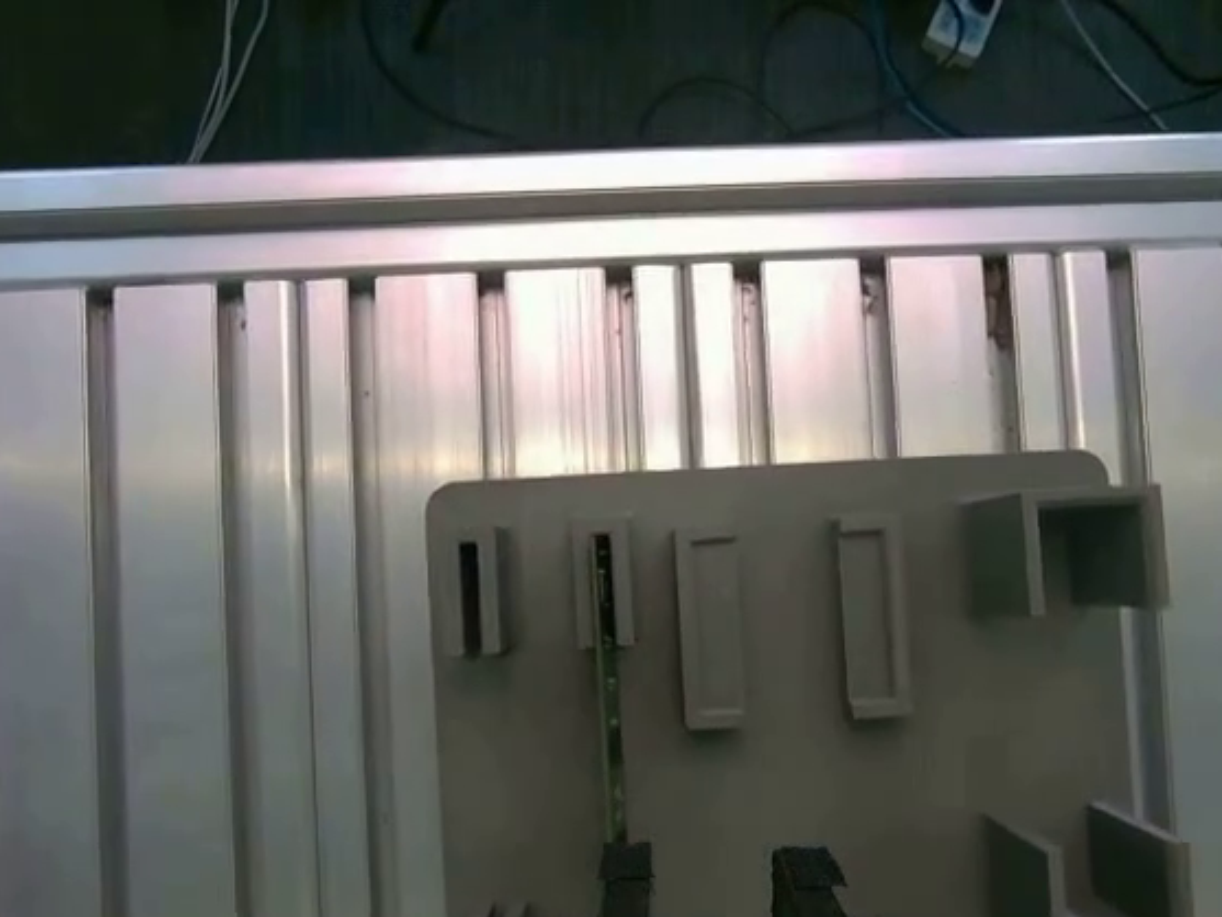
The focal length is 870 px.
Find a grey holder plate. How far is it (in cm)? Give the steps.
Pixel: (828, 692)
Edges: (443, 776), (1126, 738)
Size in pixels = √((1126 - 443)² + (776 - 738)²) = 684 px
Physical size ≈ 20.4 cm
Distance from the camera = focal length · physical size / size in pixels = 870 · 20.4 / 684 = 25.9 cm
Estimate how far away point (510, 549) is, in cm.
25.6
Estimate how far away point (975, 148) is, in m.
0.27
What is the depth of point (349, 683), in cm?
26.2
